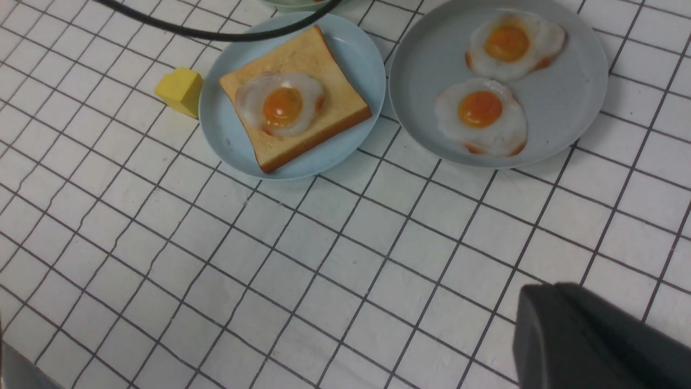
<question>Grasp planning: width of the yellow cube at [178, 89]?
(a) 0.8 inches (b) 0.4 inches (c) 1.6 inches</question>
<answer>(c) 1.6 inches</answer>
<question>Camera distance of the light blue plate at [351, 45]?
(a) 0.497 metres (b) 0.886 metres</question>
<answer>(a) 0.497 metres</answer>
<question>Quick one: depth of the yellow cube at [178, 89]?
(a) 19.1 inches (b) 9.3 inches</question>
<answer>(a) 19.1 inches</answer>
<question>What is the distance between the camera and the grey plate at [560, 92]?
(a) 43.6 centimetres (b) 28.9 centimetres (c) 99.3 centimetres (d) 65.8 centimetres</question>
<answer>(a) 43.6 centimetres</answer>
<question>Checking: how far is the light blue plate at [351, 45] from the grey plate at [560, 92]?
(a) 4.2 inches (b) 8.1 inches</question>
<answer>(b) 8.1 inches</answer>
